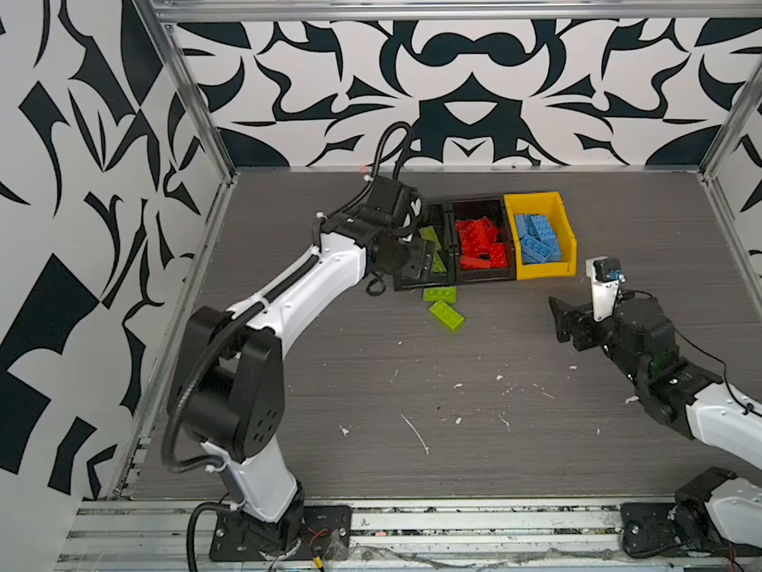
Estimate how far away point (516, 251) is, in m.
1.001
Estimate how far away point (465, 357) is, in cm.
93.7
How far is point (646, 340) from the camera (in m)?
0.648
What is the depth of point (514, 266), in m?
1.012
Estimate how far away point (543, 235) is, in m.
1.063
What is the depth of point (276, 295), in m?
0.521
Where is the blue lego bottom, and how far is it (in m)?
(541, 243), 1.051 m
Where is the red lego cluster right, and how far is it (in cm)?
(481, 247), 104.5 cm
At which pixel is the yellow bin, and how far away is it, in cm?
(549, 204), 110.7 cm
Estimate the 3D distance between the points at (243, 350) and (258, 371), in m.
0.023
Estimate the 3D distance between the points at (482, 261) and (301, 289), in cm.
55.7
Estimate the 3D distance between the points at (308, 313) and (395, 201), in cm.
22.5
